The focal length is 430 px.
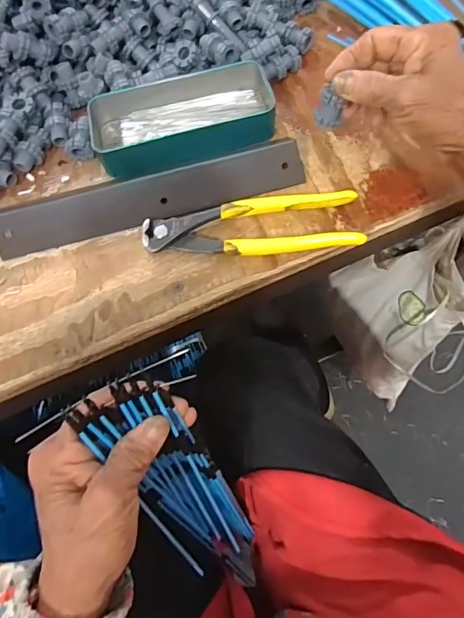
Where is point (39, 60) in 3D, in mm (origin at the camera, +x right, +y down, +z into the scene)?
(-176, -227, 353)

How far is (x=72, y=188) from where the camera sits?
35.5 centimetres

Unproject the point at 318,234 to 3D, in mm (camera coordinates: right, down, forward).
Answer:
(66, -59, 320)

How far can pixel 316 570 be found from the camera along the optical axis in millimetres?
384

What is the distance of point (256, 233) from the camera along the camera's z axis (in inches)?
12.89

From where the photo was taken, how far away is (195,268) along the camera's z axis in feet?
1.068

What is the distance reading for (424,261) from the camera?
57.0 centimetres

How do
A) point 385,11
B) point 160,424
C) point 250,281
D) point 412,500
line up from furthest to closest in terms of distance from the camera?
1. point 412,500
2. point 385,11
3. point 250,281
4. point 160,424

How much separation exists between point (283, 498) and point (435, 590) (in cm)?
12.8

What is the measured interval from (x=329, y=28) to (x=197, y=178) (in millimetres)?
231

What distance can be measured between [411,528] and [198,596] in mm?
187

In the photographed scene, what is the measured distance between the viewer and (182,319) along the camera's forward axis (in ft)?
1.044

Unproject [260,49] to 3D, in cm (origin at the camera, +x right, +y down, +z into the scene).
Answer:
(2.6, -23.7, 35.2)

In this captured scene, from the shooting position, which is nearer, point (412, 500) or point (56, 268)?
point (56, 268)

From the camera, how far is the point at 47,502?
253mm

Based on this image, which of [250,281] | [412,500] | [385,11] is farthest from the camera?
[412,500]

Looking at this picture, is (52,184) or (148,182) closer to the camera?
(148,182)

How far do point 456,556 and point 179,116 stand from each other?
44.1 cm

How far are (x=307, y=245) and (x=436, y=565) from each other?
0.273 m

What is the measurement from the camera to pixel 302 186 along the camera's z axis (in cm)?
33.9

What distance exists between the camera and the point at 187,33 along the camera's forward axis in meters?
0.368

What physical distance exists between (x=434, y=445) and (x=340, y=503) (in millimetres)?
707
